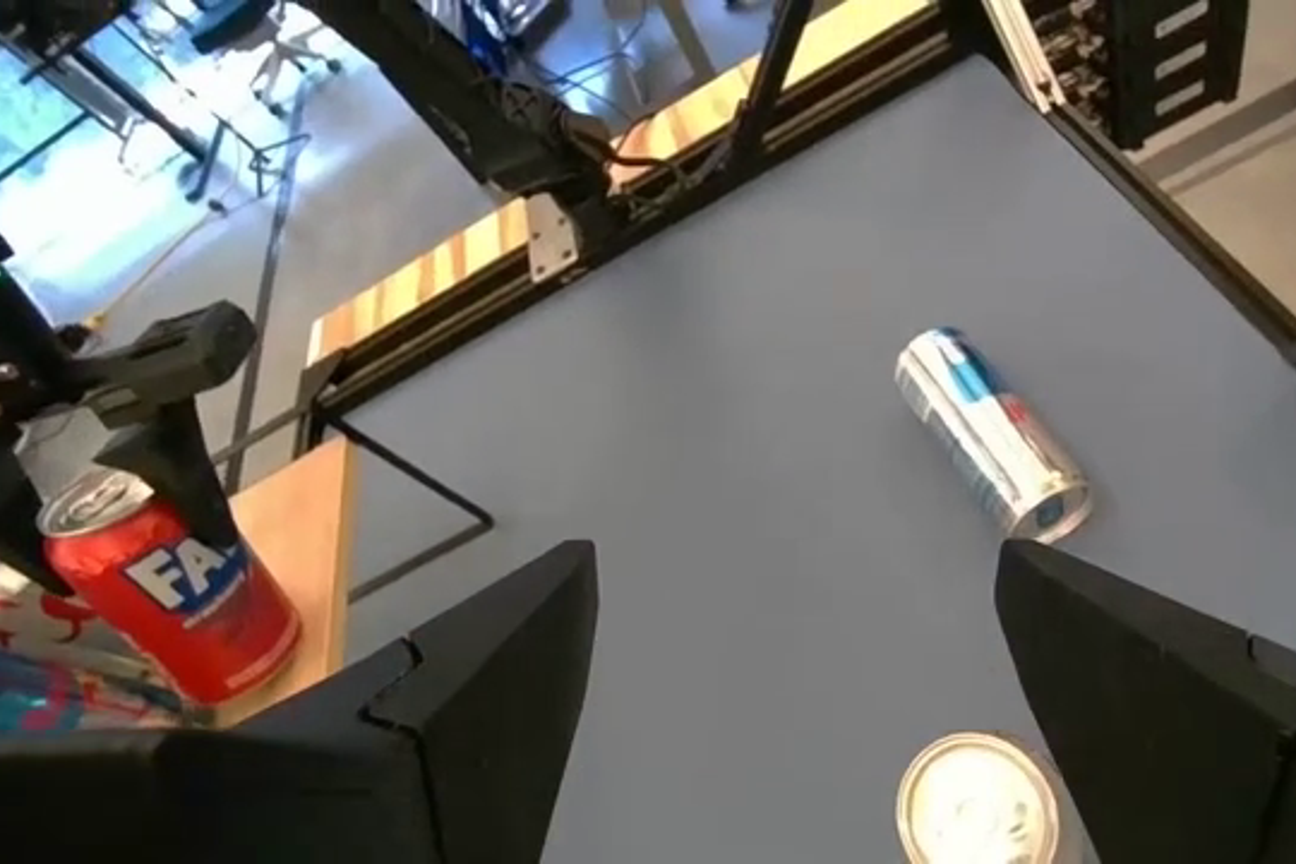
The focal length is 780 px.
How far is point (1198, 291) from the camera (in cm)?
46.5
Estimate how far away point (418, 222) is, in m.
2.961
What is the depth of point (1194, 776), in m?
0.068
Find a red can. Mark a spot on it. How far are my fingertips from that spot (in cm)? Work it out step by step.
Where the fingertips would meet: pixel (797, 574), depth ≈ 11.0 cm
Red can: pixel (186, 596), depth ≈ 36.0 cm
Forward = object depth - fingertip depth = 36.0 - 11.0 = 25.0 cm
Right of the fingertips ≈ -26.3 cm
Down from the fingertips ≈ 5.5 cm
Straight-line distance = sqrt(forward^2 + right^2 + down^2) = sqrt(25.0^2 + (-26.3)^2 + 5.5^2) = 36.7 cm
